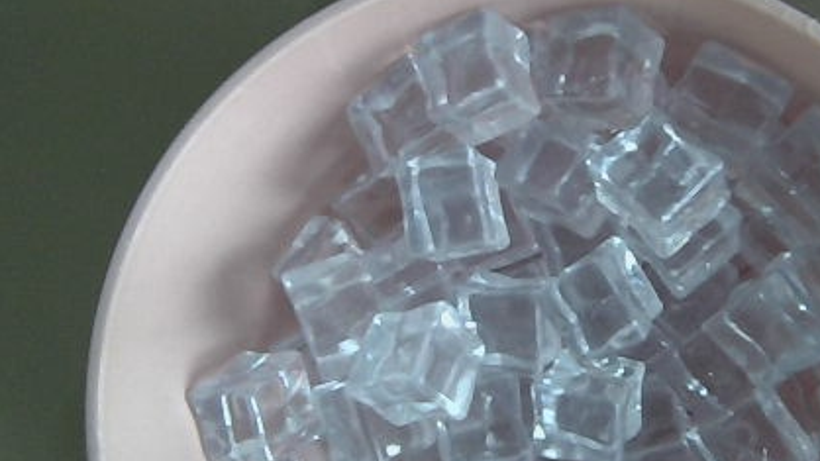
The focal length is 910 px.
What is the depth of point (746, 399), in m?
0.22
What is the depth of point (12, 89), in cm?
29.7
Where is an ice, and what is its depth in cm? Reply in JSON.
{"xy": [658, 181], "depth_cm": 20.7}
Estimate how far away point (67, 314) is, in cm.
29.8
